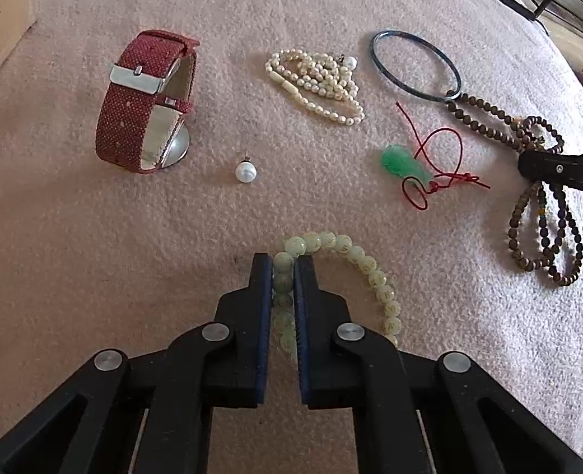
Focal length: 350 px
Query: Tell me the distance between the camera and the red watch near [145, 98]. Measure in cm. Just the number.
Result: 9.7
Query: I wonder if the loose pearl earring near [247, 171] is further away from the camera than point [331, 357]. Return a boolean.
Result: true
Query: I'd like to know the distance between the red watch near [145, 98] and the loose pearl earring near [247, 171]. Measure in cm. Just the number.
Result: 5.7
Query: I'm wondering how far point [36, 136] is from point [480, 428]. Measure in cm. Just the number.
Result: 19.4
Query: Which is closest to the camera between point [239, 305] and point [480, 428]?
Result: point [480, 428]
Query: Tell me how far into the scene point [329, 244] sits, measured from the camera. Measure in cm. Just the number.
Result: 14.3
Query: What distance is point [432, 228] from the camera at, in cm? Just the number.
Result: 16.3
